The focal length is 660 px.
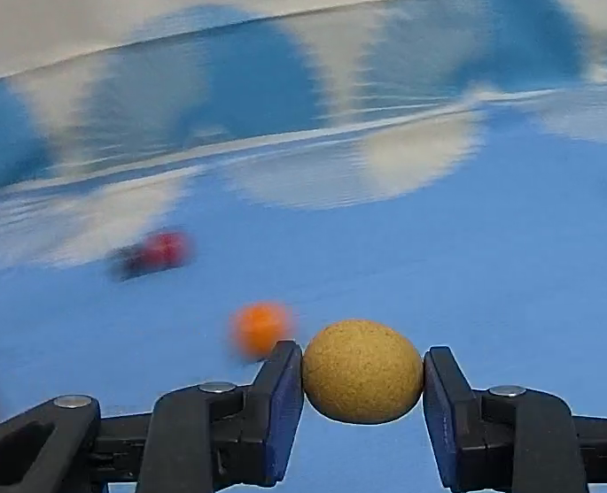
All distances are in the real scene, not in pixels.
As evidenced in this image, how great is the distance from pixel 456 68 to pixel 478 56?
27mm

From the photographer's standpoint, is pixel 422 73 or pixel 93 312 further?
pixel 422 73

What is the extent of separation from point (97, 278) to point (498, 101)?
45.0 centimetres

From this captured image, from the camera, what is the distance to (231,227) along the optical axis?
0.604m

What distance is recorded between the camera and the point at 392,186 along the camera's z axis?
601 mm

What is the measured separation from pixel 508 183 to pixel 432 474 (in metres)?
0.303

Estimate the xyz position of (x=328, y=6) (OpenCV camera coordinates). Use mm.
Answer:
(23, -248, 657)

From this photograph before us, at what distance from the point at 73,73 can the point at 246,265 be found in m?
0.302

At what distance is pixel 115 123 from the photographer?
0.686m

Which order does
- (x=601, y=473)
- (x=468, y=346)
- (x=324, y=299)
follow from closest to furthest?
(x=601, y=473) → (x=468, y=346) → (x=324, y=299)

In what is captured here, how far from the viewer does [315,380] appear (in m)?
0.138

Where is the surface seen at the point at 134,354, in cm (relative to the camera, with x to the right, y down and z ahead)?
(-13.0, 8.3, 49.3)

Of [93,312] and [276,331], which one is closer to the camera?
[276,331]

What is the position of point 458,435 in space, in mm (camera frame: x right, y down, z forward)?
(24, 30, 99)

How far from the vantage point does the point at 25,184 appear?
707mm

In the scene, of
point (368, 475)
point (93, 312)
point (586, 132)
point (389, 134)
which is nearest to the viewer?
point (368, 475)

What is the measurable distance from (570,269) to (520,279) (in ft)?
0.126

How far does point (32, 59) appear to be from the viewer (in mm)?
655

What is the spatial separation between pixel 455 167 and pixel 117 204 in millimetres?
342

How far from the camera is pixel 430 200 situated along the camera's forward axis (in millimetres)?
571

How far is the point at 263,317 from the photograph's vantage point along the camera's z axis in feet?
1.499

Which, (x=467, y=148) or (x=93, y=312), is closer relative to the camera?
(x=93, y=312)

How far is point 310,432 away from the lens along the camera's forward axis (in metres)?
0.397
